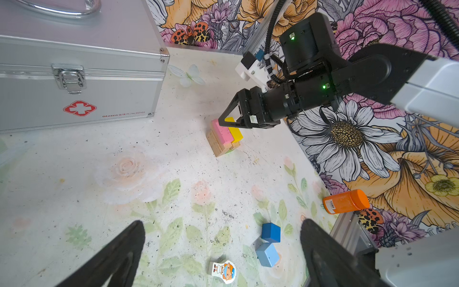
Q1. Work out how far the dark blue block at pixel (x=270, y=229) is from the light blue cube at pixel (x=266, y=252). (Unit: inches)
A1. About 1.8 inches.

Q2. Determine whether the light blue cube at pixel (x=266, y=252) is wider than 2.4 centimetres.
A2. Yes.

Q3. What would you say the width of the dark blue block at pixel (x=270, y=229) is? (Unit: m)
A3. About 0.041 metres.

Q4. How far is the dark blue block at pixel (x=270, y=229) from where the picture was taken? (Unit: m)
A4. About 0.362 metres.

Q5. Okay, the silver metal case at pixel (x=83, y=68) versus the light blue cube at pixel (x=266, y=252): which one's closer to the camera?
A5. The silver metal case.

